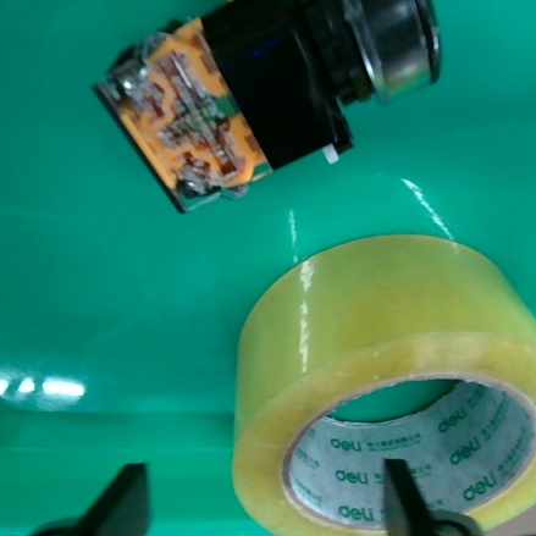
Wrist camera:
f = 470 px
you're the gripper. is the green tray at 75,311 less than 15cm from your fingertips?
Yes.
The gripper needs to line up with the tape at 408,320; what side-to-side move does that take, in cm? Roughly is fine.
Right: 4cm.
